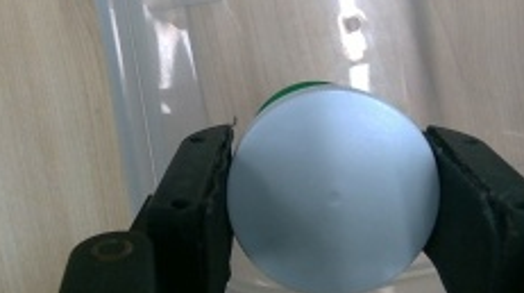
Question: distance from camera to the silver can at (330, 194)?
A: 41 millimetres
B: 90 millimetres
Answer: B

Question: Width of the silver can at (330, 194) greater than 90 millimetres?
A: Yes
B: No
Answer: B

